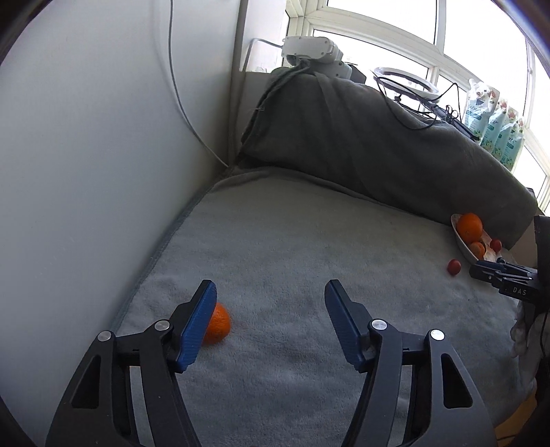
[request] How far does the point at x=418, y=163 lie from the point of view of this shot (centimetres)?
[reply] I'd say 28.7cm.
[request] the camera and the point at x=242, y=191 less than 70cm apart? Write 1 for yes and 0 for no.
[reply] 1
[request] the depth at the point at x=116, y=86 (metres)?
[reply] 0.105m.
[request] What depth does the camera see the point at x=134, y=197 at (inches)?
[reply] The camera is 7.1in from the point at x=134, y=197.
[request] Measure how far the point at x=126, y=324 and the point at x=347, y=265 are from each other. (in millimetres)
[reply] 249mm or so.
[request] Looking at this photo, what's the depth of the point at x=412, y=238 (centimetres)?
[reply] It's about 29.7cm away.
